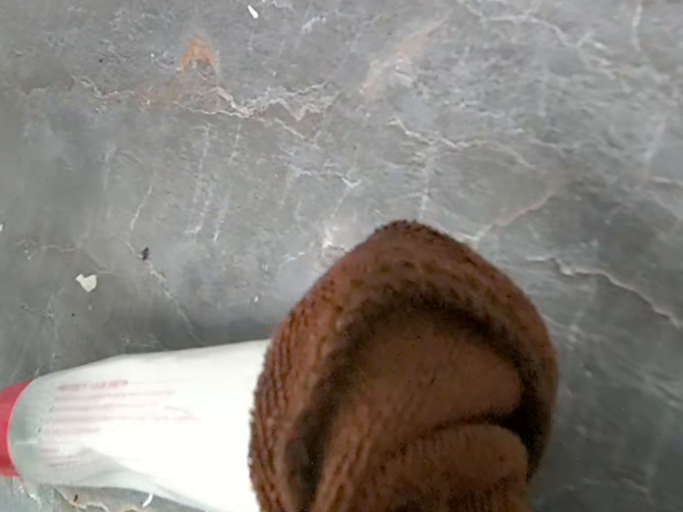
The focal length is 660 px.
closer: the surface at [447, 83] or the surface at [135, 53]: surface at [447, 83]
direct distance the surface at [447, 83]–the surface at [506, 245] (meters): 0.039
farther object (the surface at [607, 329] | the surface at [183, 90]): surface at [183, 90]
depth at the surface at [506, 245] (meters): 0.147
